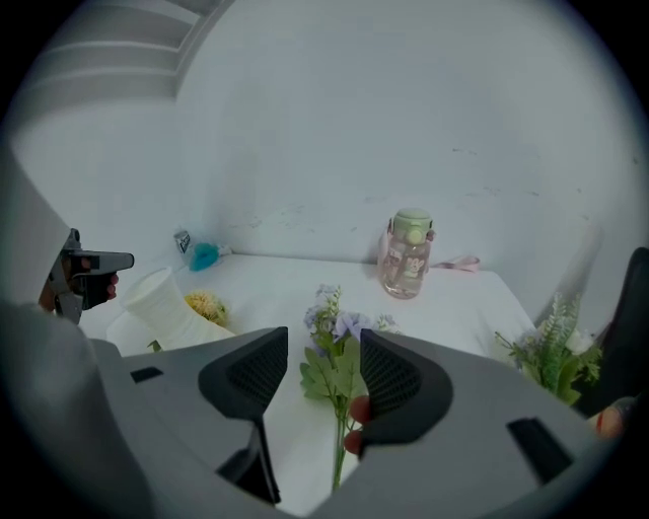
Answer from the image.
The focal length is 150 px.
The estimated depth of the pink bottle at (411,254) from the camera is 250 mm.
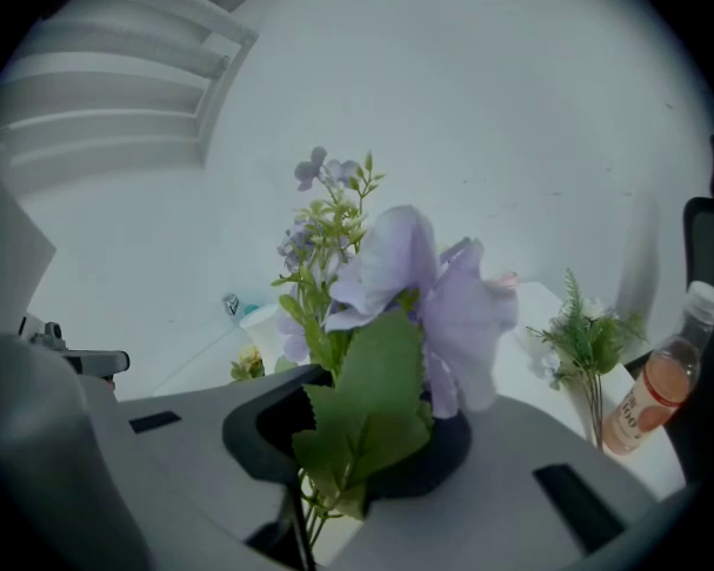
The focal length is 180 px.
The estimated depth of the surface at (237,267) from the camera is 790 mm.
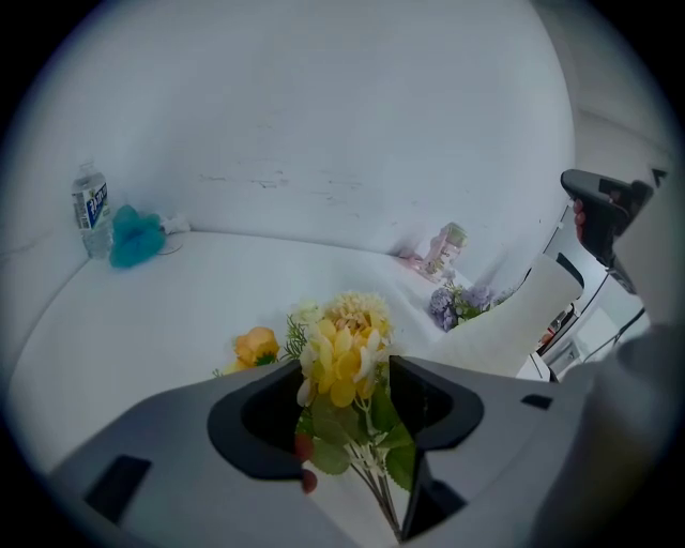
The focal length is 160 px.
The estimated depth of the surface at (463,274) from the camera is 806 mm.
